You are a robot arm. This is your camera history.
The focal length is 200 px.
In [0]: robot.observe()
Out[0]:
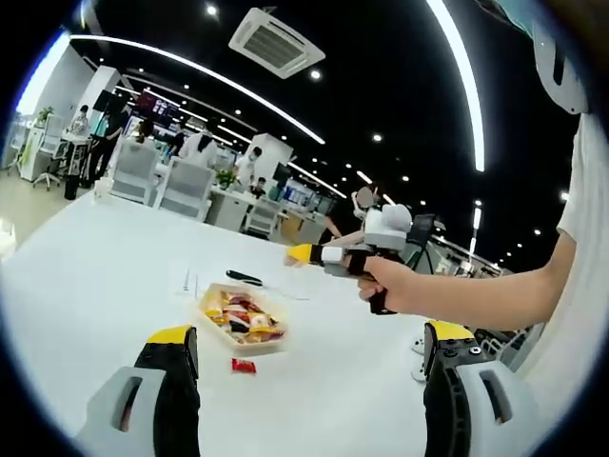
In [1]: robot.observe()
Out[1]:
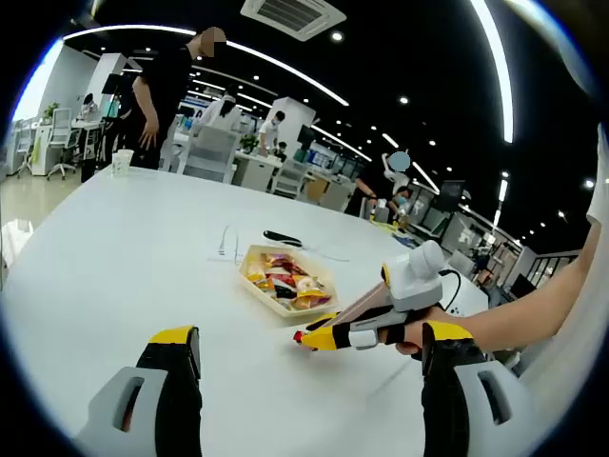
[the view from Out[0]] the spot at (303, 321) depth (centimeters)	52.1
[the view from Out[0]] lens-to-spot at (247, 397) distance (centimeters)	21.9
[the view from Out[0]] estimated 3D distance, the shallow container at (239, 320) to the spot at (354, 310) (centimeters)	49.8
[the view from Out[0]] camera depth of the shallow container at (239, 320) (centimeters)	37.8
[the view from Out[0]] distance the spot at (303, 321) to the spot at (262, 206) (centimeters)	267.6
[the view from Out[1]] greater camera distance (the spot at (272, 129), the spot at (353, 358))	spot at (272, 129)
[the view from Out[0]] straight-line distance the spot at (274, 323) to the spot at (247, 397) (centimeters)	21.8
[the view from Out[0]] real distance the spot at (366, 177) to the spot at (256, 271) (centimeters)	513.6
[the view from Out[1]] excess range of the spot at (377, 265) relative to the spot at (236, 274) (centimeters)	36.4
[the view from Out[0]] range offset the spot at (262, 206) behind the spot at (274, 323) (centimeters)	259.0
